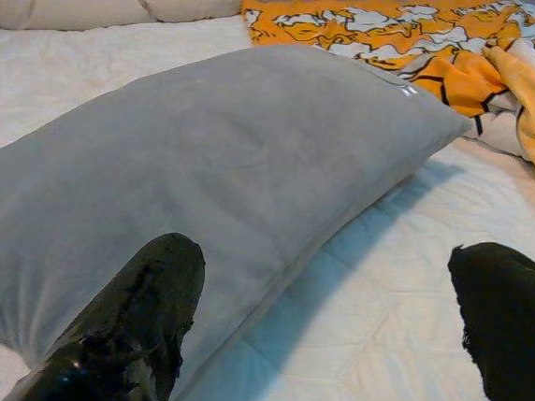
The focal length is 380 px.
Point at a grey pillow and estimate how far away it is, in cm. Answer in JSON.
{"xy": [248, 151], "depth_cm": 22.6}
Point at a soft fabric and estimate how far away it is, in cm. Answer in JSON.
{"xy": [530, 336], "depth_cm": 7.0}
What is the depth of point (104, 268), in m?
0.175
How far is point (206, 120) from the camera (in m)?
0.229
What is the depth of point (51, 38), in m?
0.853
